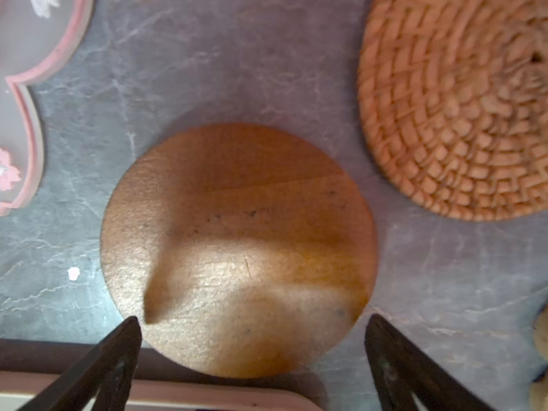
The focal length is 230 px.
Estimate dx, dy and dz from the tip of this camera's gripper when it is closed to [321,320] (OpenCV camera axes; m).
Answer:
(0.030, -0.003, 0.008)

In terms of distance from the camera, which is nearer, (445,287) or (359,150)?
(359,150)

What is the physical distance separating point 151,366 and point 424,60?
174 millimetres

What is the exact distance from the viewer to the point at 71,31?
0.069 m

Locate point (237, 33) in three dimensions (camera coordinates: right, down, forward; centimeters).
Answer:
(-1.2, -5.3, 7.5)

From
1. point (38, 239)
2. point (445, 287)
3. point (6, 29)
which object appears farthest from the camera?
point (445, 287)

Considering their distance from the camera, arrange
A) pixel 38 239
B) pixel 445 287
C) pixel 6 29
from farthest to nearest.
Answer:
pixel 445 287 → pixel 38 239 → pixel 6 29

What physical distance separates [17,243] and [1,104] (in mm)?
56

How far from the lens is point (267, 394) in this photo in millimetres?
120

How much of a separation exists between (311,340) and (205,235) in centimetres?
6.6

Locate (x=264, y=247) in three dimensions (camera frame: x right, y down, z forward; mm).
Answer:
(-4, 15, 90)

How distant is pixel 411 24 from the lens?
0.245 ft

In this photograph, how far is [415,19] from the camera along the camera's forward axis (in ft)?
0.245

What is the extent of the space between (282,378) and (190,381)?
51 millimetres

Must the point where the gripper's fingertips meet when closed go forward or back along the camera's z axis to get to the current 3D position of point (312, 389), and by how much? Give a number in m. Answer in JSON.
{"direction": "forward", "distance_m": 0.036}

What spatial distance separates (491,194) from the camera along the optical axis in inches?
3.78

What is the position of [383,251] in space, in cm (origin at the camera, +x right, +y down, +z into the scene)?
(4.7, 1.9, 10.6)

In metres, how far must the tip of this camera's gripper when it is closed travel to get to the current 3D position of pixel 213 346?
0.024

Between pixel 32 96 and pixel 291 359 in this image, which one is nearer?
pixel 32 96

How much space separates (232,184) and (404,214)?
0.072 meters

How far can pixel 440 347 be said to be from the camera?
0.127 meters

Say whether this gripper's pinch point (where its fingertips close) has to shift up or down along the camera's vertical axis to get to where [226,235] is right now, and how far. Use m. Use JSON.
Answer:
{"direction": "up", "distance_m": 0.038}

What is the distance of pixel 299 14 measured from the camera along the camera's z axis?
0.075m

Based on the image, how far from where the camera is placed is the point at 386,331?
3.48 inches

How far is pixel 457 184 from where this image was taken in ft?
0.304

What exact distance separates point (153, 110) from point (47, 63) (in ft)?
0.123

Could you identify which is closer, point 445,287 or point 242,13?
point 242,13
